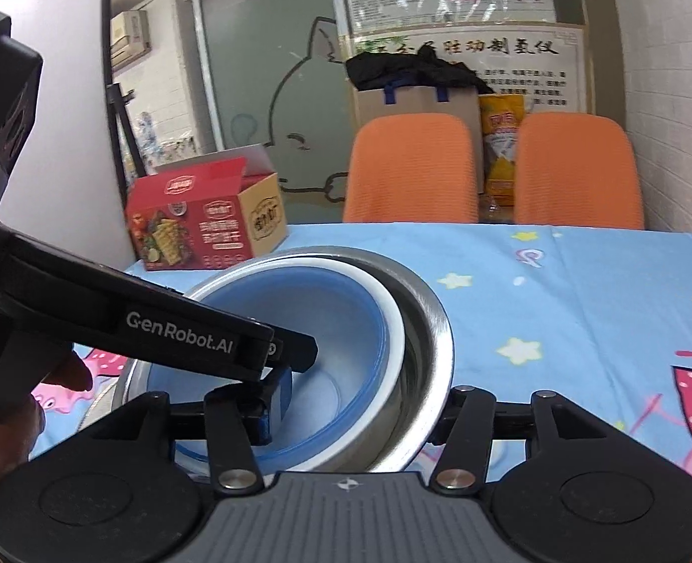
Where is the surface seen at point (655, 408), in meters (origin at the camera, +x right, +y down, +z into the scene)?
(0.227, 0.094, 0.191)

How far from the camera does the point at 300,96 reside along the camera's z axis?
147.3 cm

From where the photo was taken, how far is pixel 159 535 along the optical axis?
0.04 metres

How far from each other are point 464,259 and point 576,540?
43.0cm

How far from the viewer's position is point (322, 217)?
1.74 m

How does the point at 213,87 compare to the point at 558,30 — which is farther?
the point at 213,87

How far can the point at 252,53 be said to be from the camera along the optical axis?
1.44m

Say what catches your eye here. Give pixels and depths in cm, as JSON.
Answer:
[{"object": "blue bowl", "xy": [330, 324], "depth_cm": 15.9}]

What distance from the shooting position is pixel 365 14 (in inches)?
46.42

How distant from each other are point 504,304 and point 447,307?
0.193 feet

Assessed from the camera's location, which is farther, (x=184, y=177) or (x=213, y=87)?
(x=213, y=87)

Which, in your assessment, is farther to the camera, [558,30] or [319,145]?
[319,145]

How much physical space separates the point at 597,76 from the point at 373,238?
3.945 ft

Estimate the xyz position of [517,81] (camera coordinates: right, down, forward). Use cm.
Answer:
(62.6, -72.9, 111.8)

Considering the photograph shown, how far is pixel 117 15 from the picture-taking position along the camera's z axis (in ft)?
4.78

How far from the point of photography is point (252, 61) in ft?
4.78

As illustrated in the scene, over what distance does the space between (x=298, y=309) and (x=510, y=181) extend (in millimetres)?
1212

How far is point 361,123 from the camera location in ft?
4.05
